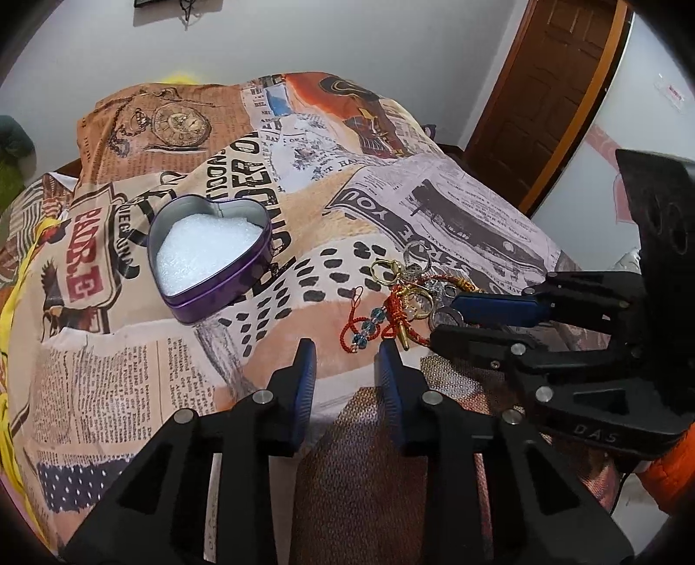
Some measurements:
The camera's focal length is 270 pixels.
Along the viewing direction, how far away is point 442,110?
about 1.591 metres
What distance separates point 494,336 from the camera?
about 0.109 metres
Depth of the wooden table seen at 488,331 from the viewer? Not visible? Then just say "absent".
absent
Where in the image can you see a purple heart-shaped tin? Not visible? Then just say "absent".
208,257
